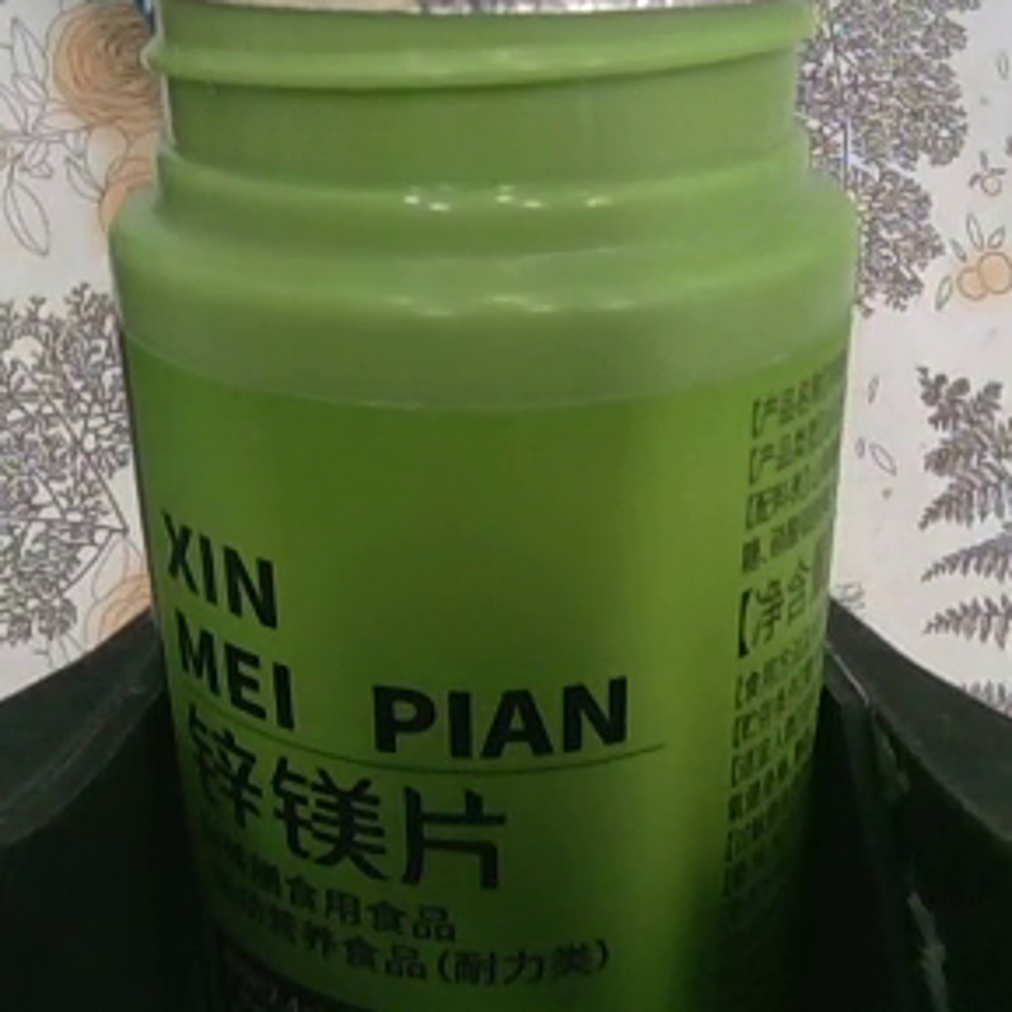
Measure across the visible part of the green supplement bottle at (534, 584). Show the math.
True size ≈ 4.3 cm
Opposite edges: (155, 584), (824, 584)
Size in the image = 824 − 155 = 669 px
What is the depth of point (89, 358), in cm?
32.7
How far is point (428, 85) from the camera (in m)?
0.069
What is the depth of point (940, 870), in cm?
7.9
